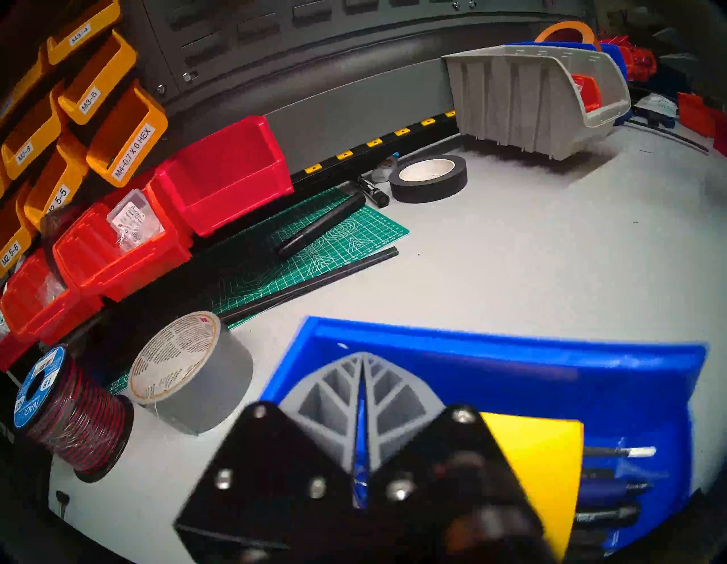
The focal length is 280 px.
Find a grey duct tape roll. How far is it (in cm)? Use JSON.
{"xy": [196, 385], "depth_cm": 17.4}
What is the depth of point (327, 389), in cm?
9.2
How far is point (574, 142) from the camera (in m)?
0.282
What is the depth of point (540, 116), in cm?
29.8
